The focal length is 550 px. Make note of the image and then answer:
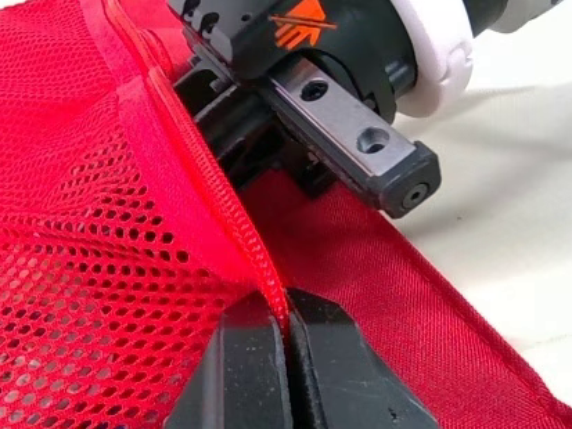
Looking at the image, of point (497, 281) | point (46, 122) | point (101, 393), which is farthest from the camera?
point (46, 122)

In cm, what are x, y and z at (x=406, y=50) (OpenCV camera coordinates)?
(2.6, -3.5, 12.4)

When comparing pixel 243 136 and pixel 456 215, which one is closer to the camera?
pixel 243 136

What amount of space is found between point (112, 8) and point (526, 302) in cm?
17.4

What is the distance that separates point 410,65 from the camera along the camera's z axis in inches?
4.96

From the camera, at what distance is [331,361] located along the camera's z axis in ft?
0.225

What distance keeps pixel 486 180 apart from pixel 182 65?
96 millimetres

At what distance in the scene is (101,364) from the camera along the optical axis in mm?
116

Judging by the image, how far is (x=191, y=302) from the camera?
0.373 ft

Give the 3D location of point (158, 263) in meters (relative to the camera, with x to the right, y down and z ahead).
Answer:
(-0.029, 0.011, 0.120)

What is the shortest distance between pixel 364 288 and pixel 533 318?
39 mm

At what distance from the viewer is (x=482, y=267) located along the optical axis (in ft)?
0.470

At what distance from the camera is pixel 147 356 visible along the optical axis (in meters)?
0.111

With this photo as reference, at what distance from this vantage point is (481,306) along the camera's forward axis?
0.441 ft

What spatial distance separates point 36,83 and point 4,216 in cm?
6.5

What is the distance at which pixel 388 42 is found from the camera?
12.2 cm

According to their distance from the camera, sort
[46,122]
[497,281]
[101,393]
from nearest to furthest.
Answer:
1. [101,393]
2. [497,281]
3. [46,122]

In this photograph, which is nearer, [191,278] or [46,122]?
[191,278]

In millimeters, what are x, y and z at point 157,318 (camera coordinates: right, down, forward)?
(-28, 23, 116)

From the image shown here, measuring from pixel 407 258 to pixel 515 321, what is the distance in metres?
0.029

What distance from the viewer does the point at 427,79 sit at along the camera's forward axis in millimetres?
128

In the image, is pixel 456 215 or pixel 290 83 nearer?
pixel 290 83

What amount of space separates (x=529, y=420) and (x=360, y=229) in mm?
60
